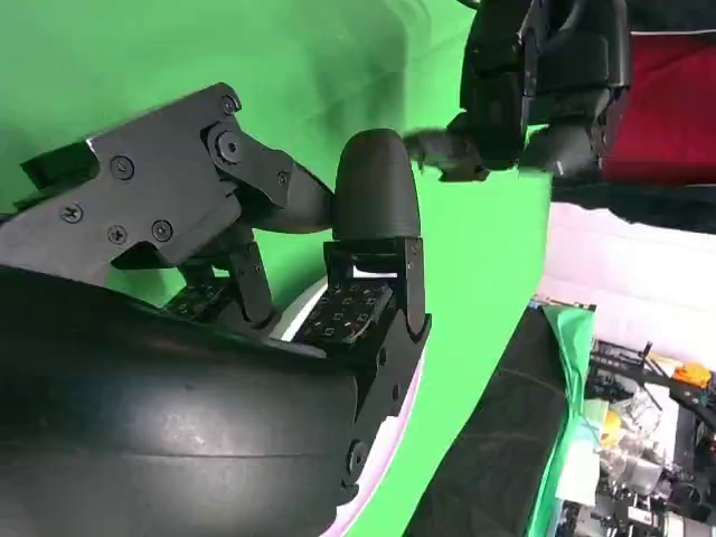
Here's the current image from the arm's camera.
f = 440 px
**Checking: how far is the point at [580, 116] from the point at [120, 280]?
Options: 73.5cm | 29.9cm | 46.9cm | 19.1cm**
19.1cm

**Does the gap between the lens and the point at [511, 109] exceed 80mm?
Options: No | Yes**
Yes

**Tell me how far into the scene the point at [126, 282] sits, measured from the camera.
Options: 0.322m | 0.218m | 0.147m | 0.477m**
0.147m

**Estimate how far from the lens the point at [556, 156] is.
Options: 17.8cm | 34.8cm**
17.8cm

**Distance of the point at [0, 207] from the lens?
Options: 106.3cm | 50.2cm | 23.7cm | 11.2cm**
11.2cm

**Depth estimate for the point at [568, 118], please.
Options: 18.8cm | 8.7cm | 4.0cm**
18.8cm

